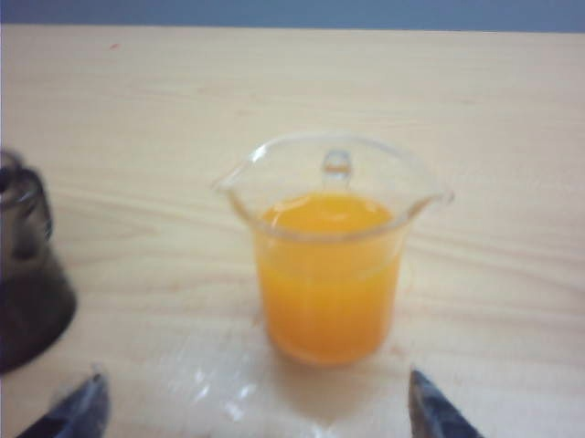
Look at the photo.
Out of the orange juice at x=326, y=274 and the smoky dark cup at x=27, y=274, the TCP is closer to the orange juice.
